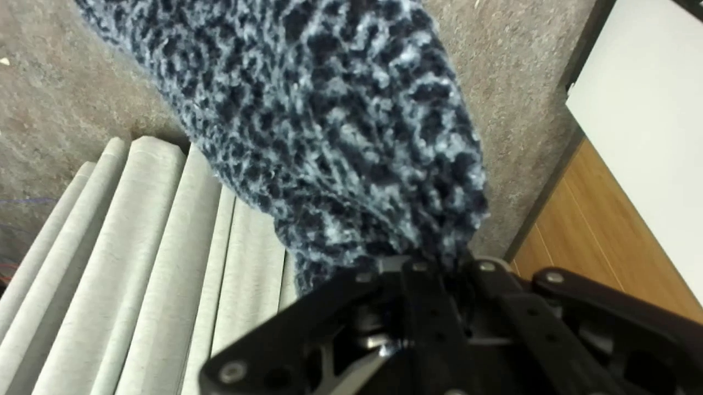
**Question:** What distance separates pixel column 474, row 206 from pixel column 645, row 204 (millimetres)? Return JSON.
**Answer:** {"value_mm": 1276}

**Question:** Find the depth of pixel column 645, row 204. (in millimetres) Return JSON.
**Answer:** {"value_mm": 1145}

**Question:** the depth at pixel column 94, row 340 (millimetres)? Return JSON.
**Answer:** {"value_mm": 1113}

**Question:** Does the camera see pixel column 584, row 340 from a shorter distance than pixel column 649, row 282? Return JSON.
**Answer:** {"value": true}

**Question:** Could you work out the distance between pixel column 586, row 72 and pixel column 584, row 340 (millimetres)? Return JSON.
**Answer:** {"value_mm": 1595}

**Question:** Given 2600mm, is pixel column 586, row 72 nearer the camera than that? Return JSON.
**Answer:** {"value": true}

**Question:** Which lies at the greater depth: pixel column 227, row 215 or pixel column 474, row 206? Return JSON.
**Answer:** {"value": "pixel column 227, row 215"}

